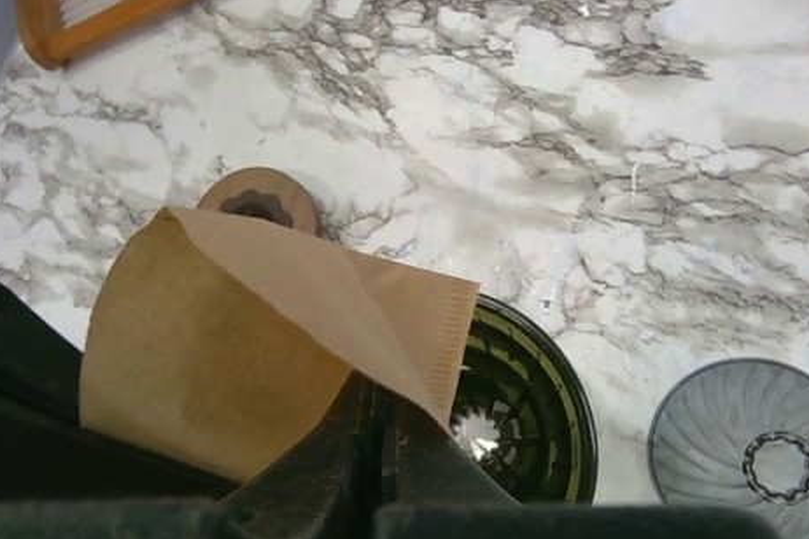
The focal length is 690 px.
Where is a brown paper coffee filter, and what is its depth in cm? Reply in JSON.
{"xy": [232, 324], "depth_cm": 12.9}
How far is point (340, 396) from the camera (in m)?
0.125
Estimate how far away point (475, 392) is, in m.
0.281
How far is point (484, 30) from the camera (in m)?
0.467
